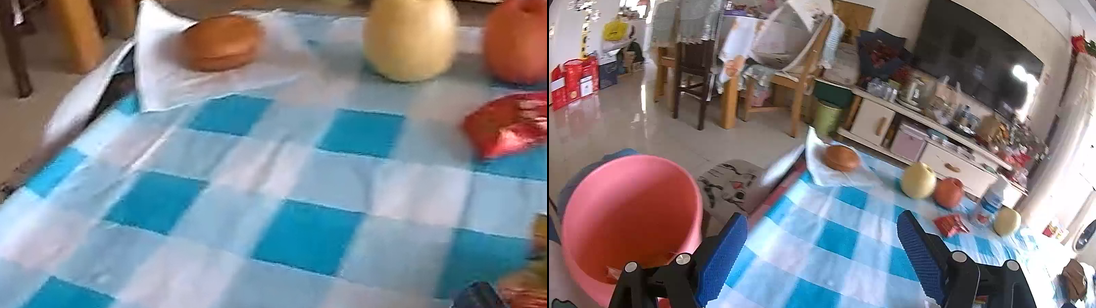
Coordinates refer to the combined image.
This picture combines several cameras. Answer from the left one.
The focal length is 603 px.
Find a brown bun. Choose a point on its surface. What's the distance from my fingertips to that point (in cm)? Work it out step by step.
Where the fingertips would meet: at (225, 296), depth ≈ 12.9 cm
Brown bun: at (222, 41), depth ≈ 53.2 cm
Forward = object depth − fingertip depth = 53.2 − 12.9 = 40.3 cm
Right of the fingertips ≈ 0.1 cm
Down from the fingertips ≈ -11.6 cm
Distance = √(forward² + right² + down²) = √(40.3² + 0.1² + (-11.6)²) = 41.9 cm
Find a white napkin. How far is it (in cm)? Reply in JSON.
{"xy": [171, 69], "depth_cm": 55.5}
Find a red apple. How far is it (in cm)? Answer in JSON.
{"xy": [526, 39], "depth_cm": 41.3}
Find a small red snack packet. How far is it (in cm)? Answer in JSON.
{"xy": [519, 122], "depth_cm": 36.7}
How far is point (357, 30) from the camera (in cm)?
56.4
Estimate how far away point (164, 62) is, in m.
0.56
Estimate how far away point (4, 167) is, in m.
1.33
